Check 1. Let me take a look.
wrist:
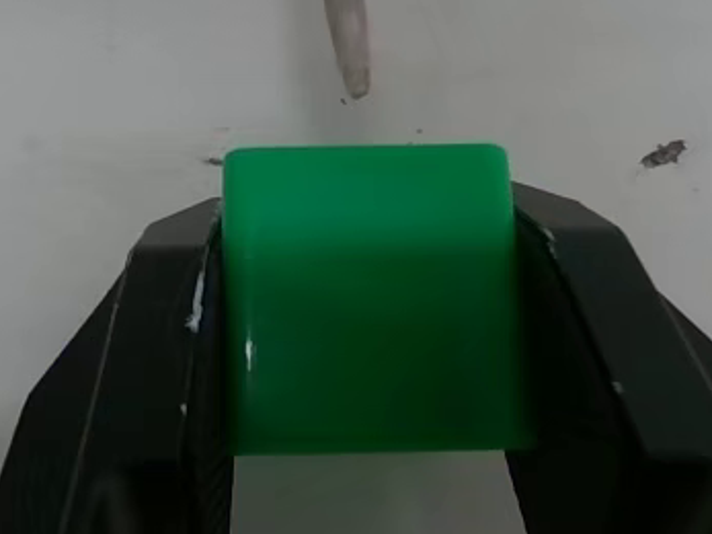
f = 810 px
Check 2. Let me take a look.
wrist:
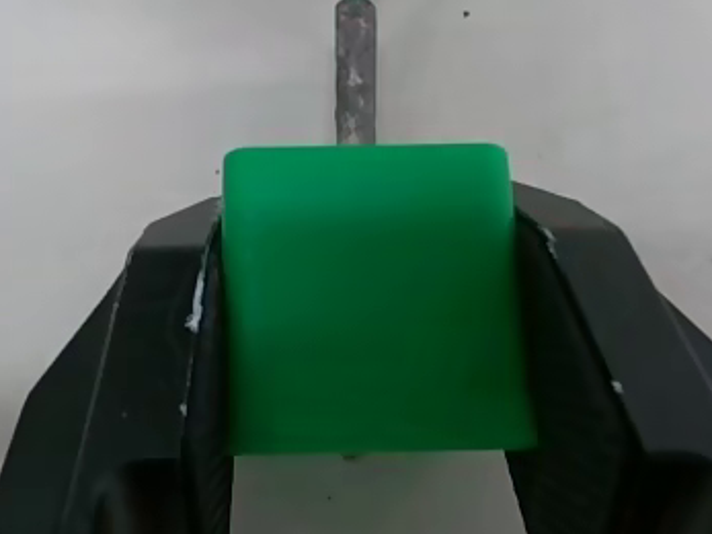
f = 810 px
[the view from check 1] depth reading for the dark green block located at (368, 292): 3 inches.
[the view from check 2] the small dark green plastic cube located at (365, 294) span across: 1 inch.
